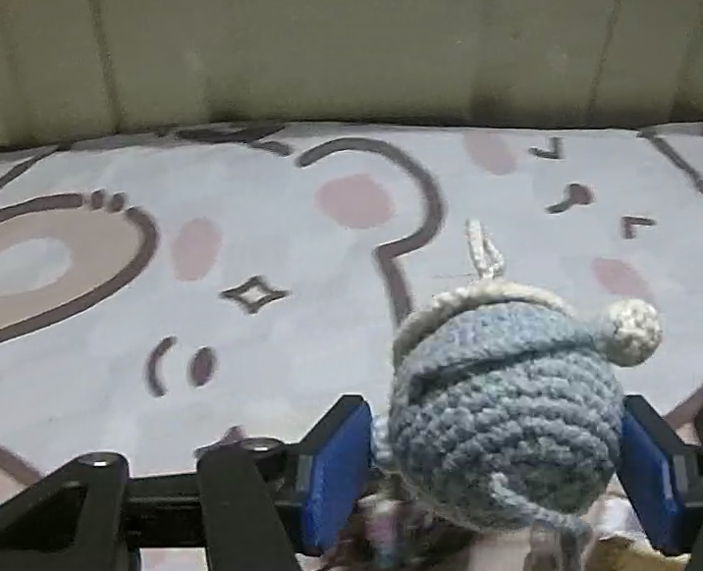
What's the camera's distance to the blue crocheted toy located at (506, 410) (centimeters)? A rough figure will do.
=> It's 12 centimeters away.
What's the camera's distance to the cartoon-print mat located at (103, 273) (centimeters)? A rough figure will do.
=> It's 41 centimeters away.
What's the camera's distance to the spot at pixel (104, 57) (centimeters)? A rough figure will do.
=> It's 44 centimeters away.
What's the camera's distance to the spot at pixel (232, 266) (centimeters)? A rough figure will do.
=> It's 42 centimeters away.
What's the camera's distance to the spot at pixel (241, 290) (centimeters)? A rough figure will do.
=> It's 41 centimeters away.
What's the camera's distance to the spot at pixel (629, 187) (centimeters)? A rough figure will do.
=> It's 47 centimeters away.
